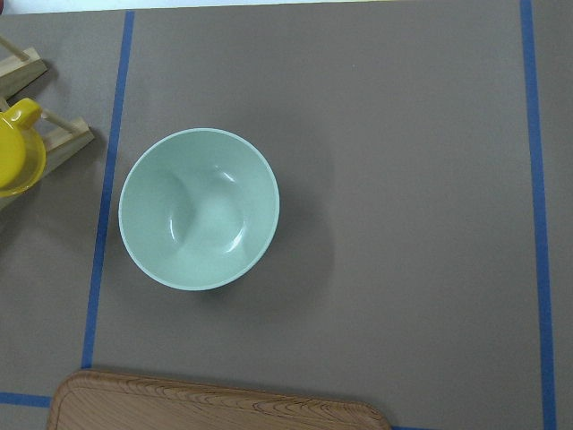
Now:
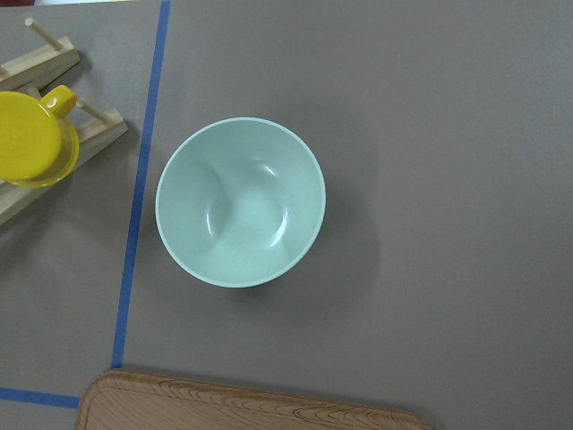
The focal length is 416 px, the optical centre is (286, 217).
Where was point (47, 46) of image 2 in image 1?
[13, 56]
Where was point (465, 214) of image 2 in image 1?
[413, 217]
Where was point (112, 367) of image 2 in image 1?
[82, 368]
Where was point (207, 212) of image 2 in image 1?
[170, 218]
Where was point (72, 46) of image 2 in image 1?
[39, 56]
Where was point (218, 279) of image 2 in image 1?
[180, 283]
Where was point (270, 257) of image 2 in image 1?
[231, 260]
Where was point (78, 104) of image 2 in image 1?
[43, 115]
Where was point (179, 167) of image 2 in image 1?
[142, 176]
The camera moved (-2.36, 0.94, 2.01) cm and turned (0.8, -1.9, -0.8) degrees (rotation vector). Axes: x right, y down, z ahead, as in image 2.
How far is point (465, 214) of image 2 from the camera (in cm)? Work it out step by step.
Same point in image 1: (413, 217)
Lens distortion: small
Without the rotation = (413, 217) rotated by (-0.8, 1.9, 0.8) degrees = (428, 225)
Shift in x = 428 - 465 = -37 px
Pixels from centre = 428 - 286 = 142 px
Depth = (focal length * move right - pixels from centre * move ahead) / shift = (416 * (-2.36) - 142 * 2.01) / (-37) = (-981.76 - 285.42) / (-37) = -1267.18 / (-37) = 34.2 cm
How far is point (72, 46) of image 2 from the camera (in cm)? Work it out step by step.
Same point in image 1: (39, 56)
Lens distortion: small
Without the rotation = (39, 56) rotated by (-0.8, 1.9, 0.8) degrees = (61, 62)
Shift in y = 62 - 46 = 16 px
Pixels from centre = 62 - 217 = -155 px
Depth = (focal length * move down - pixels from centre * move ahead) / shift = (416 * 0.94 - (-155) * 2.01) / 16 = (391.04 - (-311.55)) / 16 = 702.59 / 16 = 43.9 cm
